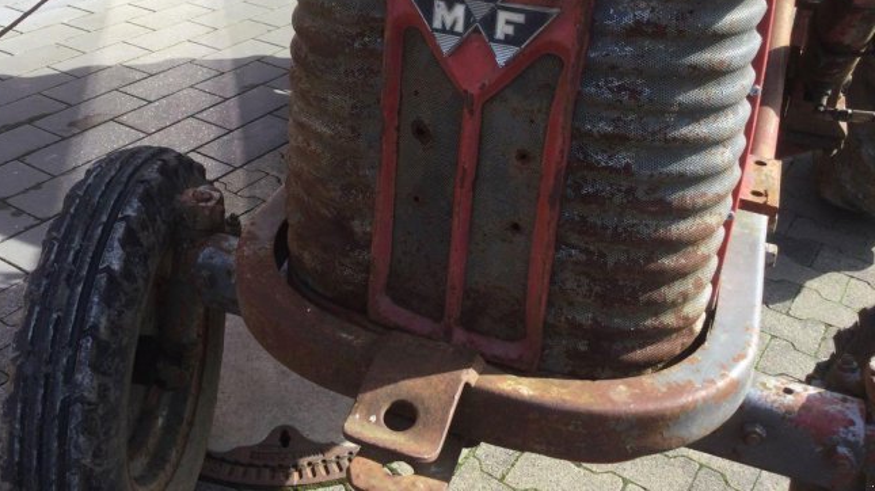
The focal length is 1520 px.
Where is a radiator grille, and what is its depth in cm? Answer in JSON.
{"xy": [613, 152], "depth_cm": 144.7}
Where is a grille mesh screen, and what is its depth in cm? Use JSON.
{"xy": [653, 158], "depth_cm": 144.6}
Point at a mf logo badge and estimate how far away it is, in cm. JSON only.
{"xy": [480, 7], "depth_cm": 144.6}
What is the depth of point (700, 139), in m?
1.45
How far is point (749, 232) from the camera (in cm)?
169.8
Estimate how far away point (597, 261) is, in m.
1.49
